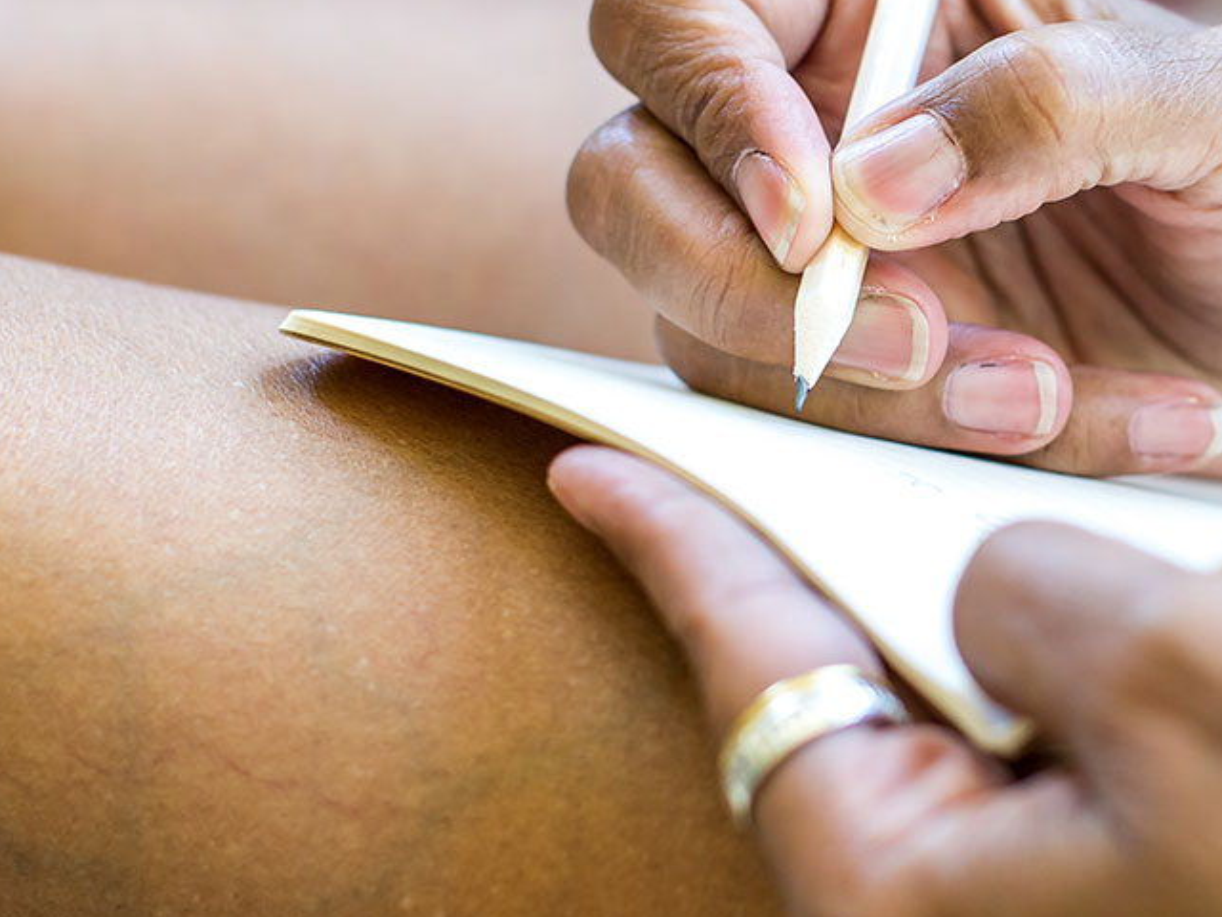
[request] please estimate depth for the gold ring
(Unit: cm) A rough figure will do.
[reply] 30 cm
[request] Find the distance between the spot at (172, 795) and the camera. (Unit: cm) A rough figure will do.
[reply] 32 cm
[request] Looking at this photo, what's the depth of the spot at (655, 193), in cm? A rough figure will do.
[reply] 36 cm
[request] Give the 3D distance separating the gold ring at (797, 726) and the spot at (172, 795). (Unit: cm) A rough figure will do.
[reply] 8 cm
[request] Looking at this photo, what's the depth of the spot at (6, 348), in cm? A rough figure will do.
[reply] 35 cm
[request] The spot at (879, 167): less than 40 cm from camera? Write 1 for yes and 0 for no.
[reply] 1
